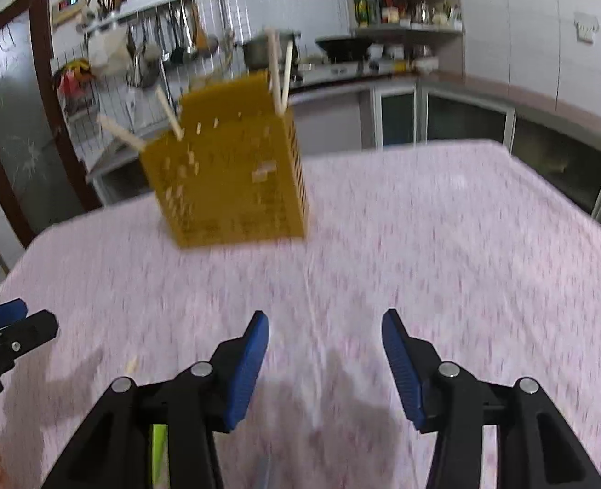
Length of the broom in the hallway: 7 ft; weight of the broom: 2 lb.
The yellow perforated utensil holder at (230, 173) vs the spot at (408, 8): is the first one nearer the camera? yes
The spot at (323, 422) vs the spot at (281, 272): is the first one farther from the camera? no
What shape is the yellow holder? Roughly box-shaped
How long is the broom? The broom is 7 ft long.
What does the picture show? Black and blue gripper fingers reach over a pale pinkish patterned table with a yellow perforated basket on it, in a kitchen with hanging utensils and a counter behind.
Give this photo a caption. A robot gripper faces a yellow basket on a kitchen table.
